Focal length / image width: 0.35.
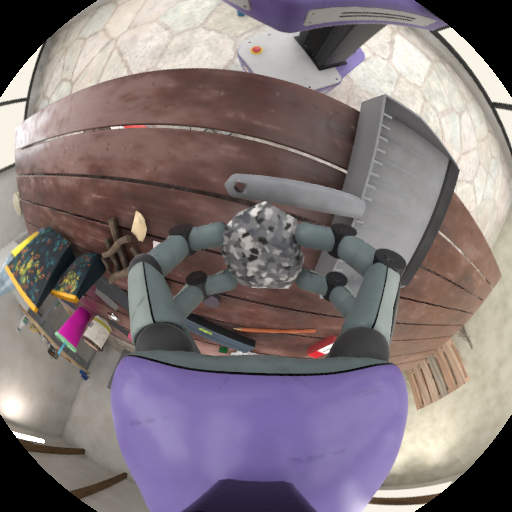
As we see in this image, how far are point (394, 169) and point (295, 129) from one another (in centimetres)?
13.2

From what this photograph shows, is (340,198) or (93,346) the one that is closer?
(340,198)

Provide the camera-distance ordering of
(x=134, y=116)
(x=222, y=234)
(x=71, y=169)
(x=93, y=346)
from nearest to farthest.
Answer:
(x=222, y=234), (x=134, y=116), (x=71, y=169), (x=93, y=346)

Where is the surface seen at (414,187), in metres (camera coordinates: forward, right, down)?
(0.166, 0.214, -0.093)

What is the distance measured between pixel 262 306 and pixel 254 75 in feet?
1.084

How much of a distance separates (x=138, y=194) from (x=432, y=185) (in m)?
0.417

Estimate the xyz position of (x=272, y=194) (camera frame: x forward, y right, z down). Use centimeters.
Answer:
(14.2, 1.3, -5.0)

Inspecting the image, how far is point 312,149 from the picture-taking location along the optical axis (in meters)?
0.166

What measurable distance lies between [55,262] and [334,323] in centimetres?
58.4

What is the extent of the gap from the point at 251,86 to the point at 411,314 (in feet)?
1.779

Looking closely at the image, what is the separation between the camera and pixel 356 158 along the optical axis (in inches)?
5.99

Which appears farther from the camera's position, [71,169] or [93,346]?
[93,346]

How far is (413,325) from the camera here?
0.348 m

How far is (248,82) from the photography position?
0.127m

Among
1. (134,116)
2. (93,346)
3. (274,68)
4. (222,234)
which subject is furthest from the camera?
(274,68)

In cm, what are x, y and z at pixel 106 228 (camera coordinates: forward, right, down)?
(23.3, -25.5, -4.7)

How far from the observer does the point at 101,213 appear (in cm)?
21.7

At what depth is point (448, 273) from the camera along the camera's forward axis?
0.244 metres

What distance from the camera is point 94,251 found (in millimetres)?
263

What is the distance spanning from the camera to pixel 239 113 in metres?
0.149

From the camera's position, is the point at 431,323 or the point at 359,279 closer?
the point at 359,279

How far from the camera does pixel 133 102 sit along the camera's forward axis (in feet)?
0.426
